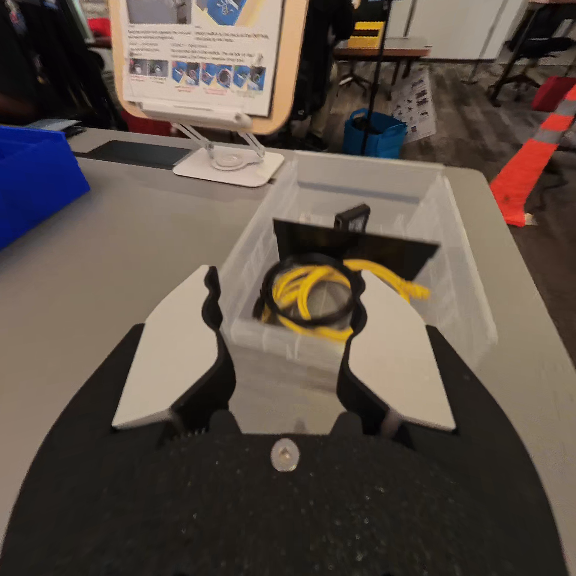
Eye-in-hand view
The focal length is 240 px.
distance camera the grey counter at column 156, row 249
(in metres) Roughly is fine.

0.38 m

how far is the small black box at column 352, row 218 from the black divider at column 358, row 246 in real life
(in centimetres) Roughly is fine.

7 cm

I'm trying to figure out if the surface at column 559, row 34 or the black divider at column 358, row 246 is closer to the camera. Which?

the black divider at column 358, row 246

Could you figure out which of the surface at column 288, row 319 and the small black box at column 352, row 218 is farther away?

the small black box at column 352, row 218

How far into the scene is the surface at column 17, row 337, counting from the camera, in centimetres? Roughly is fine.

28 cm

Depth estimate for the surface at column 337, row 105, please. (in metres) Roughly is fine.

3.07 m

